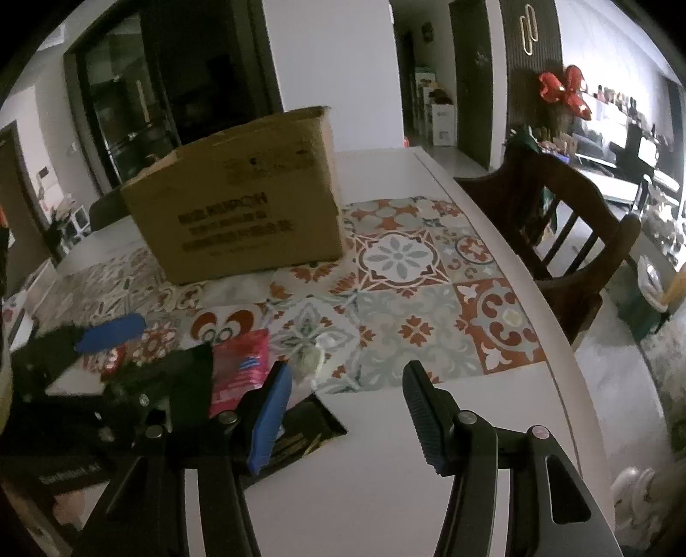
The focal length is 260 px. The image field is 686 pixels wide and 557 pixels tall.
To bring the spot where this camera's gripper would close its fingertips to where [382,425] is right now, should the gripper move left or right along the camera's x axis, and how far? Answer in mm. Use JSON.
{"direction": "right", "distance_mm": 22}

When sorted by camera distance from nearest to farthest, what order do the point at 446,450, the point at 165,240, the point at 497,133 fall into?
the point at 446,450, the point at 165,240, the point at 497,133

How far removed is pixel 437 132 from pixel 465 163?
73.5 centimetres

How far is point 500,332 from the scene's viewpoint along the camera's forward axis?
0.634 feet

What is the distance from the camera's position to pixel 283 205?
0.23 meters

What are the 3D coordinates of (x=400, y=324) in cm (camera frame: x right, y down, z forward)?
(4.4, 2.4, 21.5)

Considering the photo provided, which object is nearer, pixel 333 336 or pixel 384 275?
pixel 333 336

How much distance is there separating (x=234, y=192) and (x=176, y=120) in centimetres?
165.8

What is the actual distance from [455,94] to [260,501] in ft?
12.18

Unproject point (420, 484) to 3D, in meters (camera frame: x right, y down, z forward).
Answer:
(0.045, 0.116, 0.127)

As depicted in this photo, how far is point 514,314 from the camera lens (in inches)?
7.98

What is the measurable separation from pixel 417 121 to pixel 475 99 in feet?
3.84

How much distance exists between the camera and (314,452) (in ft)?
0.49

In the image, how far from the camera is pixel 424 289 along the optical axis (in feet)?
0.78

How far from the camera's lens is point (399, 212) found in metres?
0.34

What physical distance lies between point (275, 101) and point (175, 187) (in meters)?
1.22

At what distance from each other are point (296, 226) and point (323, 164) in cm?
6.8

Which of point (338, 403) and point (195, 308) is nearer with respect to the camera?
point (338, 403)

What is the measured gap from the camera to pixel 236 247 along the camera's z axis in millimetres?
260

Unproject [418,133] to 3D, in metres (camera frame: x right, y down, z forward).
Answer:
(1.043, -2.367, 3.238)

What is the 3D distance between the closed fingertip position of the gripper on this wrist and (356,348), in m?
0.08

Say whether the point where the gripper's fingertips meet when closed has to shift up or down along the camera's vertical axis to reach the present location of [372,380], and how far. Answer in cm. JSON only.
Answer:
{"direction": "down", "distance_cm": 2.5}

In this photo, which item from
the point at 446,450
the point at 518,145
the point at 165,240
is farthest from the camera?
the point at 518,145

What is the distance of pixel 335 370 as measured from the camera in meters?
0.19

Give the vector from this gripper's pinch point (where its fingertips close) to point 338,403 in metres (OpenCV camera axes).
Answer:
(-0.007, 0.040, 0.045)

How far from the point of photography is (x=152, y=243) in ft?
0.79

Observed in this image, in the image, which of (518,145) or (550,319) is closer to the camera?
(550,319)
